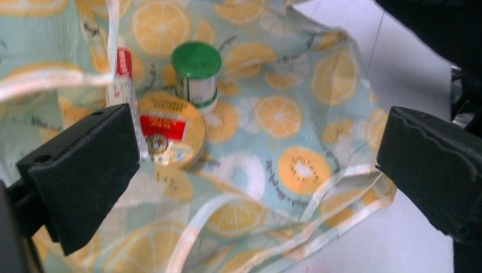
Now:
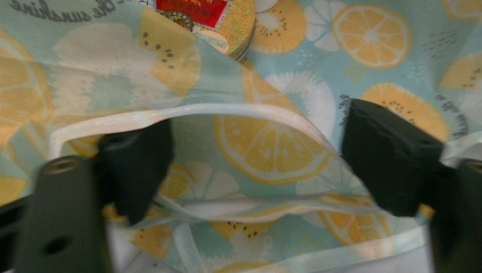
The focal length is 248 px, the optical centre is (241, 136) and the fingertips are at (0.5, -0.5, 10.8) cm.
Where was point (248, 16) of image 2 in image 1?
[200, 128]
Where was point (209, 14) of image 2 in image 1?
[177, 132]
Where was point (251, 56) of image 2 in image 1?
[206, 147]
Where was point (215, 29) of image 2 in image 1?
[182, 140]
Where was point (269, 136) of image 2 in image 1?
[230, 212]
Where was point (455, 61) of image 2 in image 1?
[326, 127]
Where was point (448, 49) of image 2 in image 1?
[321, 120]
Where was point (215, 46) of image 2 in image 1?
[184, 154]
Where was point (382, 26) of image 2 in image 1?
[284, 108]
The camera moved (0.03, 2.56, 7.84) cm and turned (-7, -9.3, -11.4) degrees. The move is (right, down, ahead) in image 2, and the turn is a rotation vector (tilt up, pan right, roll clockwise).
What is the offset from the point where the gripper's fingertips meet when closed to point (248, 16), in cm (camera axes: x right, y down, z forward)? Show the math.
Match in image 1: (200, 128)
Lens distortion: small
With the camera's turn undone = (200, 128) rotated by (7, 9.3, 11.4) degrees = (246, 94)
Disparity in y = 94 - 16 = 78 px
Pixels from centre = 94 - 136 = -42 px
Depth = (focal length * move down - pixels from centre * move ahead) / disparity = (248 * 2.56 - (-42) * 7.84) / 78 = (634.88 - (-329.28)) / 78 = 964.16 / 78 = 12.4 cm
Right of the camera = (x - centre x) * depth / focal length = (248 - 241) * 12.4 / 248 = 0.3 cm
Down from the camera = (y - centre y) * depth / focal length = (16 - 136) * 12.4 / 248 = -6.0 cm
Offset = (right, down, depth) - fingertips = (0.3, -6.0, 12.4) - (0.5, -0.5, 10.8) = (-0.2, -5.5, 1.6) cm
Between the fingers? no
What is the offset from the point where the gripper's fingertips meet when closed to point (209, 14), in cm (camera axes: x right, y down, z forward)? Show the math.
Match in image 1: (177, 132)
Lens distortion: small
With the camera's turn undone = (177, 132) rotated by (7, 9.3, 11.4) degrees = (223, 94)
Disparity in y = 94 - 14 = 80 px
Pixels from centre = 94 - 136 = -42 px
Depth = (focal length * move down - pixels from centre * move ahead) / disparity = (248 * 2.56 - (-42) * 7.84) / 80 = (634.88 - (-329.28)) / 80 = 964.16 / 80 = 12.1 cm
Right of the camera = (x - centre x) * depth / focal length = (209 - 241) * 12.1 / 248 = -1.6 cm
Down from the camera = (y - centre y) * depth / focal length = (14 - 136) * 12.1 / 248 = -6.0 cm
Offset = (right, down, depth) - fingertips = (-1.6, -6.0, 12.1) - (0.5, -0.5, 10.8) = (-2.1, -5.5, 1.3) cm
Between the fingers? no
